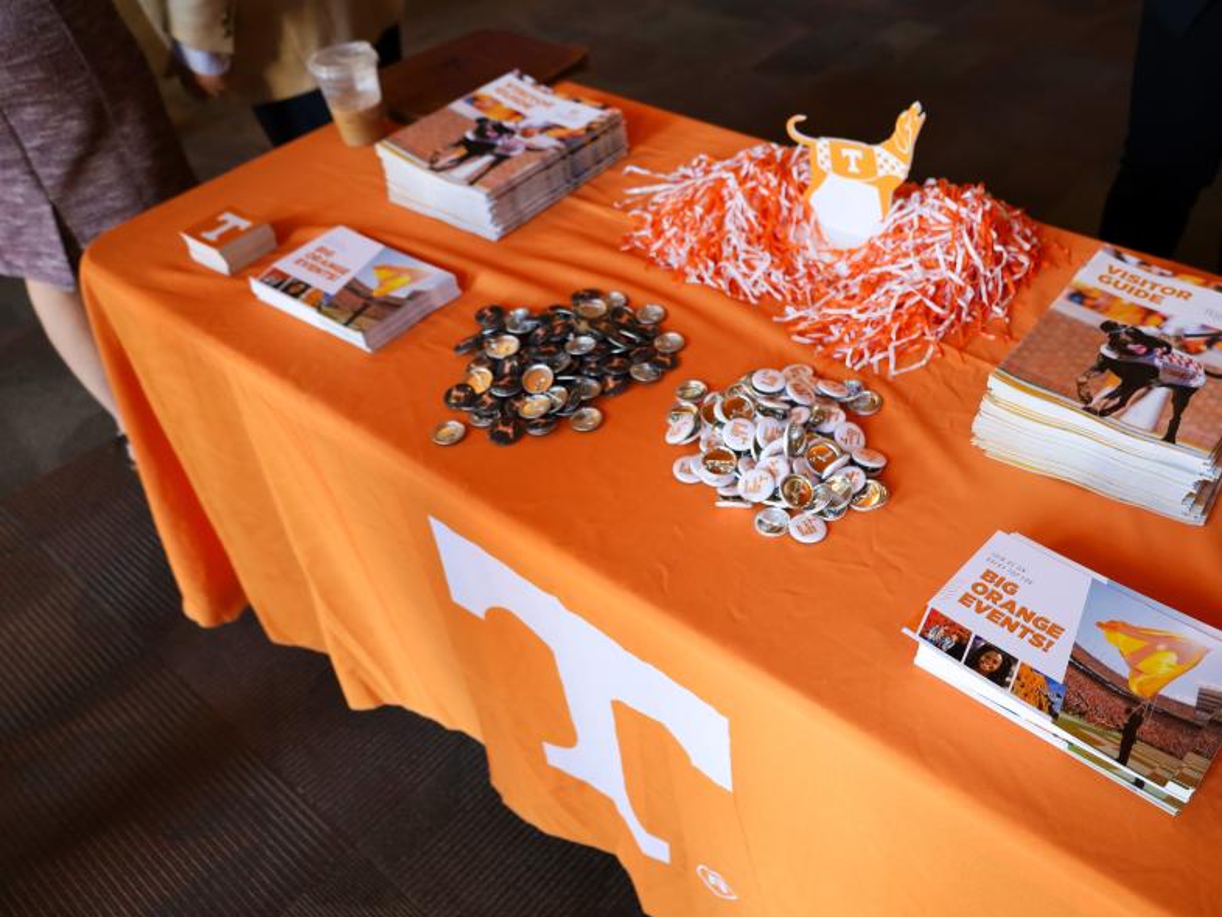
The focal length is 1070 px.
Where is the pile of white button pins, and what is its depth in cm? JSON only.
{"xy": [781, 448], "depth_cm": 99.0}
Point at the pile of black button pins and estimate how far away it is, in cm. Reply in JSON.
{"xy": [554, 364], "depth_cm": 109.4}
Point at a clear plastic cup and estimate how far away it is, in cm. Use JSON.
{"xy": [350, 90], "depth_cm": 143.5}
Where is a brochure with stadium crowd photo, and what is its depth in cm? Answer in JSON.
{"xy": [1089, 665], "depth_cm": 80.3}
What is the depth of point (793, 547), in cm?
93.7
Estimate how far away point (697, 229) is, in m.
1.234
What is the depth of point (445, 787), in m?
1.454
